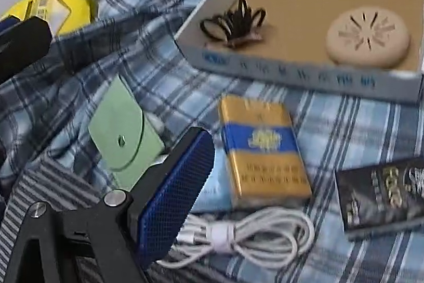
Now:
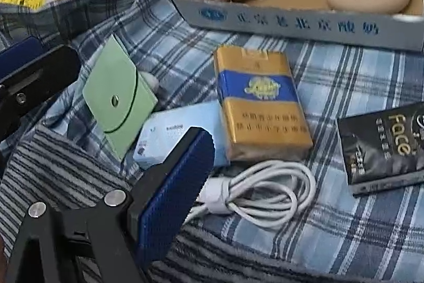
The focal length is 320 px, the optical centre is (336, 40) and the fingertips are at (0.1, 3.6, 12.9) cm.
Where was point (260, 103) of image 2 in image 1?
[263, 155]
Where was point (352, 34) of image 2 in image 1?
[350, 86]
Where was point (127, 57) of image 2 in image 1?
[131, 97]
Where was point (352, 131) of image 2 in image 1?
[348, 182]
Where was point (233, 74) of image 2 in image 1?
[237, 126]
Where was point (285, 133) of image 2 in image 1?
[286, 184]
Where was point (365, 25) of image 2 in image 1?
[362, 79]
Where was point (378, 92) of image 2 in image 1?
[373, 143]
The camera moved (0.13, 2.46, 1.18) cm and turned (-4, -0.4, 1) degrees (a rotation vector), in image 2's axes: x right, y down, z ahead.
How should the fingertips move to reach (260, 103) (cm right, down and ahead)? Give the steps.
In image 1: (263, 155)
Lens distortion: too large to triangulate
Depth ~ 19.9 cm
Right of the camera ~ -4.9 cm
Down from the camera ~ 4.0 cm
From the fingertips = (right, down, depth) - fingertips = (-4.9, 4.0, 19.9) - (0.1, 3.6, 12.9) = (-5.0, 0.4, 7.0) cm
Between the fingers? no
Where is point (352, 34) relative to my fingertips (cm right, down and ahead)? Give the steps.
In image 1: (350, 86)
Lens distortion: small
Without the rotation = (350, 86) rotated by (4, 0.4, -1) degrees = (353, 63)
Shift in y = 63 - 34 = 29 px
Pixels from centre = 63 - 40 = 23 px
Depth = (focal length * move down - pixels from centre * move ahead) / shift = (320 * 2.46 - 23 * 1.18) / 29 = (787.2 - 27.14) / 29 = 760.06 / 29 = 26.2 cm
Right of the camera = (x - centre x) * depth / focal length = (352 - 336) * 26.2 / 320 = 1.3 cm
Down from the camera = (y - centre y) * depth / focal length = (34 - 40) * 26.2 / 320 = -0.5 cm
From the fingertips = (right, down, depth) - fingertips = (1.3, -0.5, 26.2) - (0.1, 3.6, 12.9) = (1.2, -4.1, 13.3) cm
Between the fingers? no
